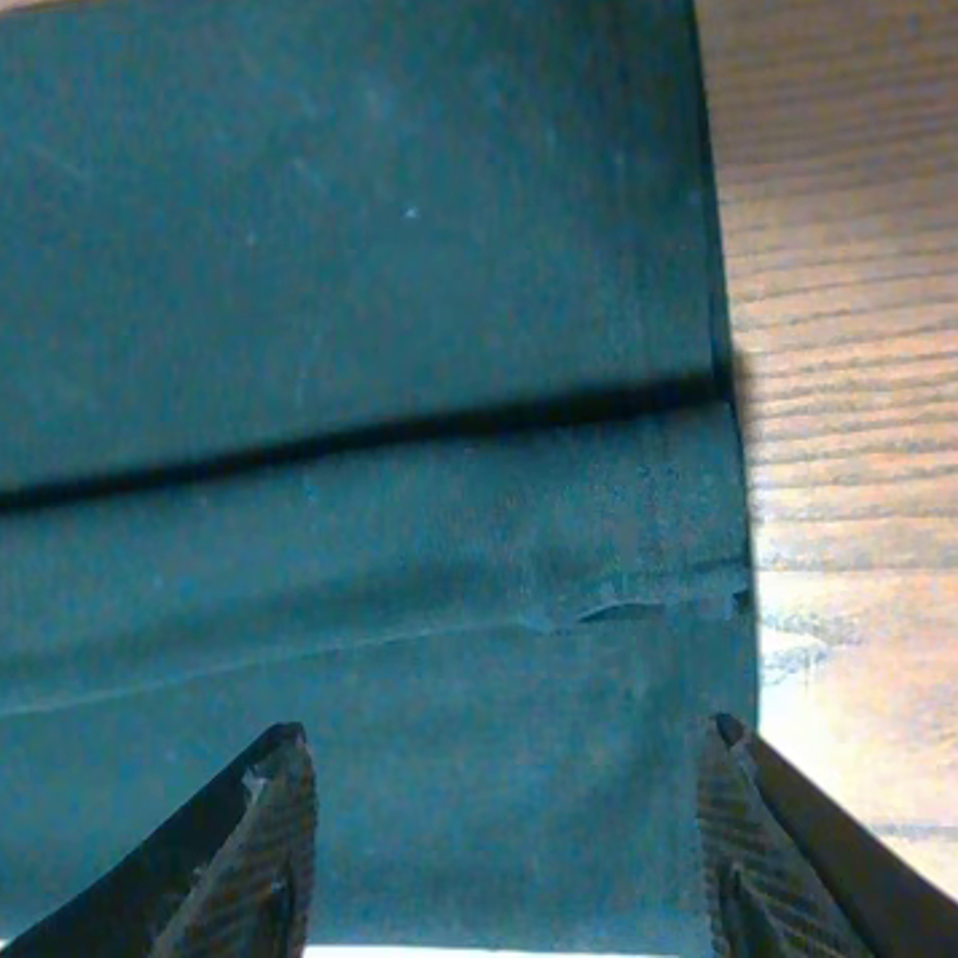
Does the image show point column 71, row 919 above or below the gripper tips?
Below
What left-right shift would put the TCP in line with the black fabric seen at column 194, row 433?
0.076 m to the left
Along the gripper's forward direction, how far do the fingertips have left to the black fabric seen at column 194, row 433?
Approximately 0.127 m
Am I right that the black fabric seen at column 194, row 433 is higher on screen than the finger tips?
Yes
